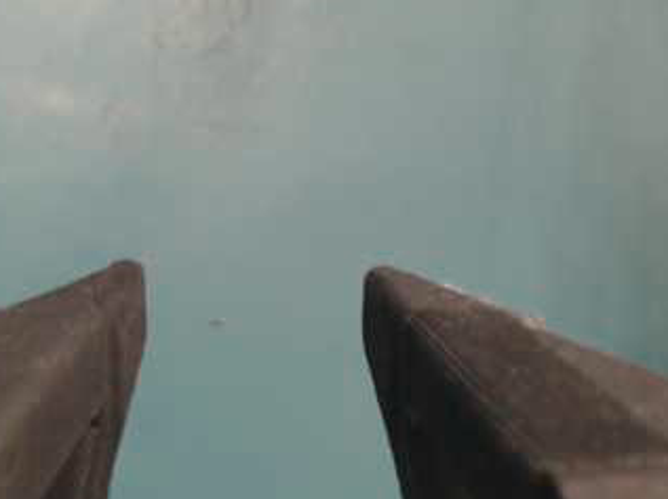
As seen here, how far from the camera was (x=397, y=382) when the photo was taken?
13.6 centimetres

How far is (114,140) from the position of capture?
0.314 metres

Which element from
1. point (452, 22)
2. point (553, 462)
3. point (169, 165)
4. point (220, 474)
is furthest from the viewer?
point (452, 22)

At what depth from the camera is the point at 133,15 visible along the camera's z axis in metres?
0.333

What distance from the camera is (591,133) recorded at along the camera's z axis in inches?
13.19

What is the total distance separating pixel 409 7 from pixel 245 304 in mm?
96

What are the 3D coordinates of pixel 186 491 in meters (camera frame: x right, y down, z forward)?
(-0.030, 0.050, 0.276)

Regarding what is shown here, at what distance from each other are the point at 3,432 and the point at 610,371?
0.045m

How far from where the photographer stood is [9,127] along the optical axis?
0.312m

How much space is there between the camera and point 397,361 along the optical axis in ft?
0.440

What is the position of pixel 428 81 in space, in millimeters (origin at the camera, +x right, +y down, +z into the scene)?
(23, -42, 336)

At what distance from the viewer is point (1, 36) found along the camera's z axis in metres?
0.324

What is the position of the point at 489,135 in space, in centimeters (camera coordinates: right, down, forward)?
(3.8, -2.8, 33.0)

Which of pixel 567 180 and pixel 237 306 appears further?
pixel 567 180

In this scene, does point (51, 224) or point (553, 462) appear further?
point (51, 224)

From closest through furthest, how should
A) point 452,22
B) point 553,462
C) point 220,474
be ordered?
1. point 553,462
2. point 220,474
3. point 452,22

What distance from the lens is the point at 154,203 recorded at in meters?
0.308

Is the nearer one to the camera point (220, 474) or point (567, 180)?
point (220, 474)

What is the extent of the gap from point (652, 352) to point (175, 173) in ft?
0.379

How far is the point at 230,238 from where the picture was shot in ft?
1.004

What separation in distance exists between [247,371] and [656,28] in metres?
0.146

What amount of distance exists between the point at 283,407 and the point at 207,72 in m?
0.089
